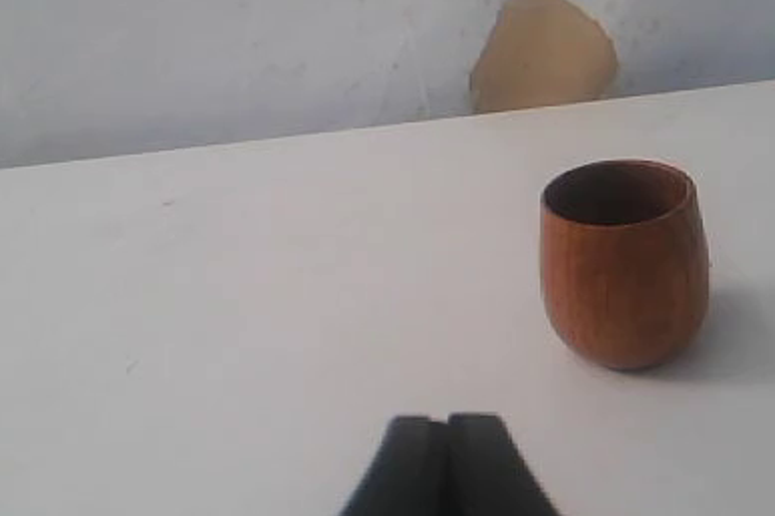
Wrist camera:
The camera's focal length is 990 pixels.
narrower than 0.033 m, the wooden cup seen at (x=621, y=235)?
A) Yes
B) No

B)

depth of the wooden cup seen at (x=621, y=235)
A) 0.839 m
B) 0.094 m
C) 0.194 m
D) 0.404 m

D)

